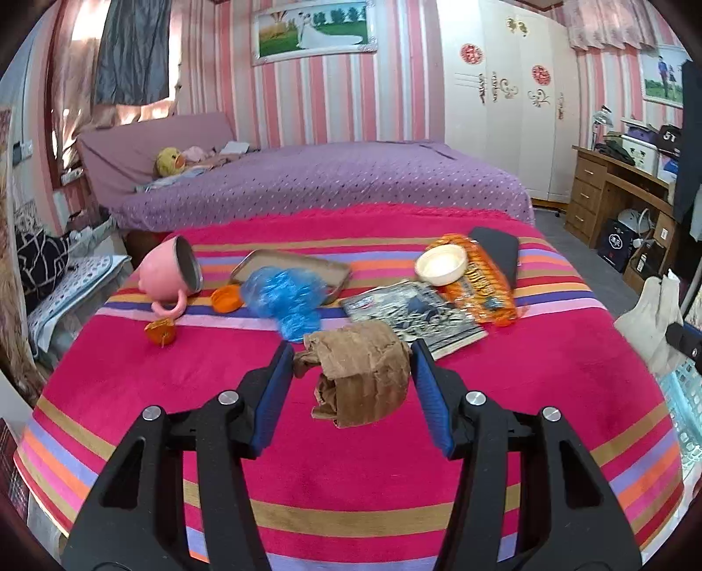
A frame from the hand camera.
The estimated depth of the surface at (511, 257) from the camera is 32.0 cm.
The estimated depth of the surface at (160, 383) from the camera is 19.1 cm.
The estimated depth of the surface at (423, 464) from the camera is 14.0 cm.
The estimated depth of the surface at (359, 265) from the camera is 34.5 cm.
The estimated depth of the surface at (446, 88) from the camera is 176.1 cm.
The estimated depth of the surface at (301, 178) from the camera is 100.8 cm.
